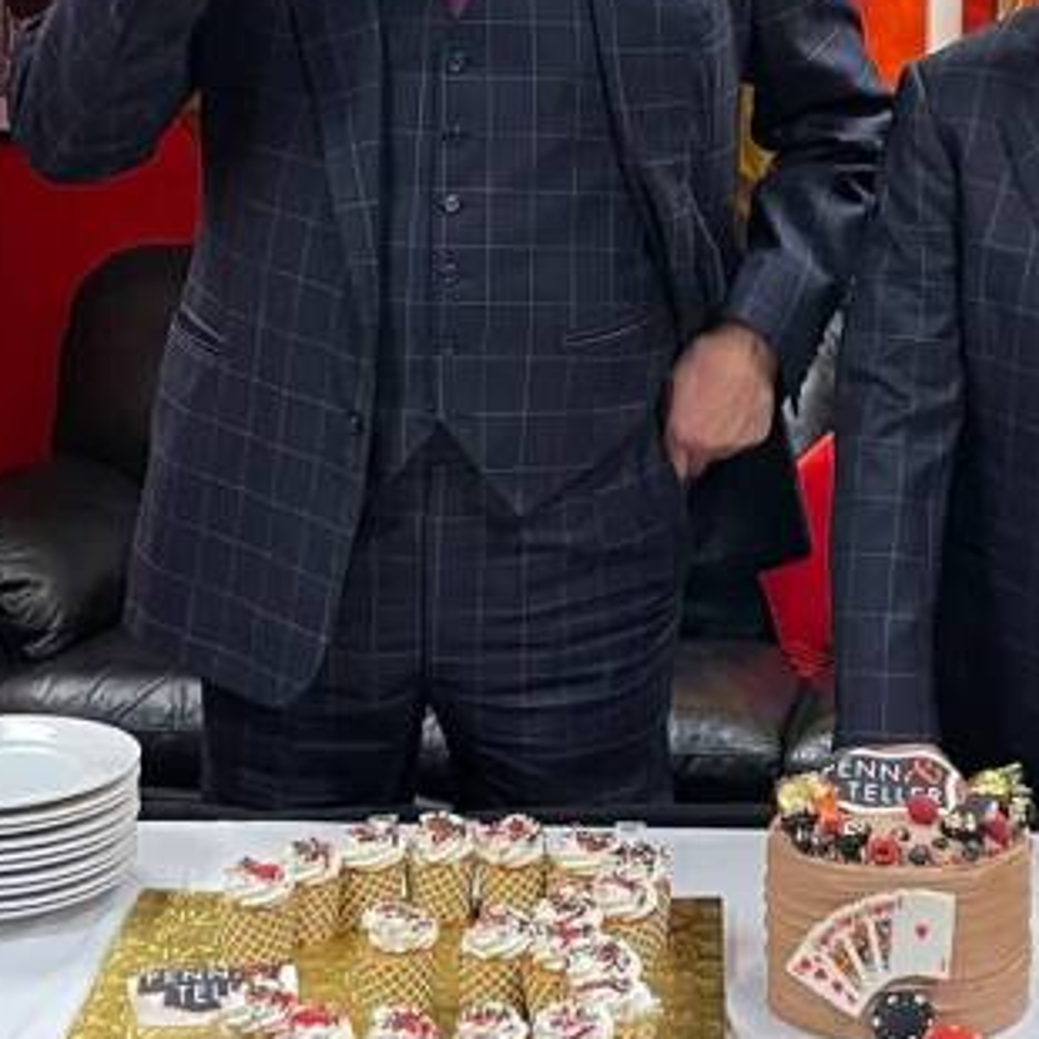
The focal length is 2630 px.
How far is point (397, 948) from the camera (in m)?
1.69
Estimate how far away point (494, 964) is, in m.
1.65
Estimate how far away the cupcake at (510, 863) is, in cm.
180.4
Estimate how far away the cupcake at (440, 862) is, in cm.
180.0
